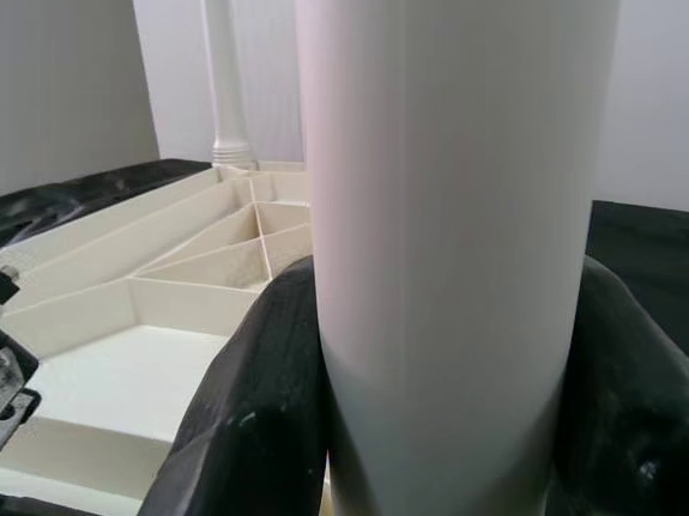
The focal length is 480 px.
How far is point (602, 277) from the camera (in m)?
0.07
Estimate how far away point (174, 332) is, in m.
0.31
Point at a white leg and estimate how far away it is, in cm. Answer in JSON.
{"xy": [457, 58], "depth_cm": 5.2}
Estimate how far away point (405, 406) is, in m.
0.06
